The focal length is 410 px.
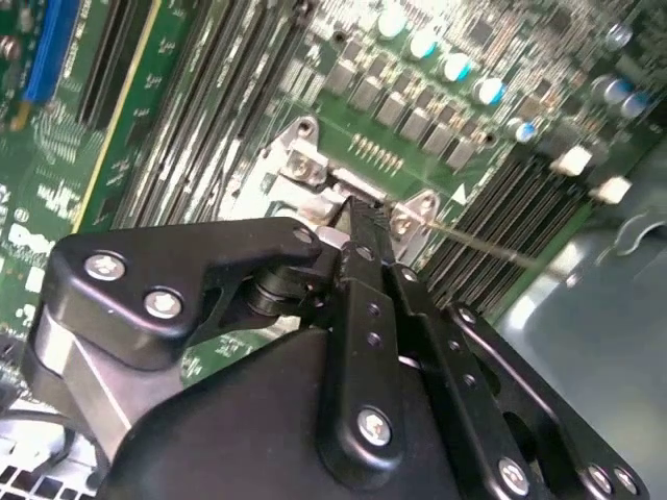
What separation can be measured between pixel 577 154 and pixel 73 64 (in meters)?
0.179

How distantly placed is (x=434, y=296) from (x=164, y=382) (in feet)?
0.446

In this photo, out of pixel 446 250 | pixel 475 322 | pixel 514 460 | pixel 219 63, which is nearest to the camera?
pixel 514 460

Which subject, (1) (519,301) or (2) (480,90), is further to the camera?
(1) (519,301)

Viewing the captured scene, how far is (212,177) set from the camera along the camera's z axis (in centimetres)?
16.0

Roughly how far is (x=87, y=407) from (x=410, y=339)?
2.80 inches

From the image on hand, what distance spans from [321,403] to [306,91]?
0.372 ft

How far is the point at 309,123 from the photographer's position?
0.152 meters

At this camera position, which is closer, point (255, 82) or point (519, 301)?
point (255, 82)

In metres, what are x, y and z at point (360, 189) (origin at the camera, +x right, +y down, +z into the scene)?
(0.011, -0.022, 0.160)

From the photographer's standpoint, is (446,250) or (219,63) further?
(446,250)

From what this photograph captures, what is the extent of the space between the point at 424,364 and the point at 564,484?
0.119 feet

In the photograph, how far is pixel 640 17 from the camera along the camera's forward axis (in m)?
0.140

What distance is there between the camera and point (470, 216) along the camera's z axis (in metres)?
0.169

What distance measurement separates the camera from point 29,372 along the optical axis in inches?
3.09

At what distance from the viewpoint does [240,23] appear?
137 mm

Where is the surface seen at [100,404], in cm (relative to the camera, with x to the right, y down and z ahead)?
(-3.6, 2.5, 6.4)

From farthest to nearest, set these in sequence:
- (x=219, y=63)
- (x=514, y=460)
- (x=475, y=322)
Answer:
(x=219, y=63), (x=475, y=322), (x=514, y=460)

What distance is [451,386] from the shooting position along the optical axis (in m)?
0.083

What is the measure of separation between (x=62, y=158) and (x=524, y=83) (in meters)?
0.176

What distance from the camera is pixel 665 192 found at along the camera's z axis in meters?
0.148

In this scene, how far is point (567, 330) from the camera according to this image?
6.36 inches

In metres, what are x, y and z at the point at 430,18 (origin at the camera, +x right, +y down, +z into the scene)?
(0.033, -0.077, 0.139)
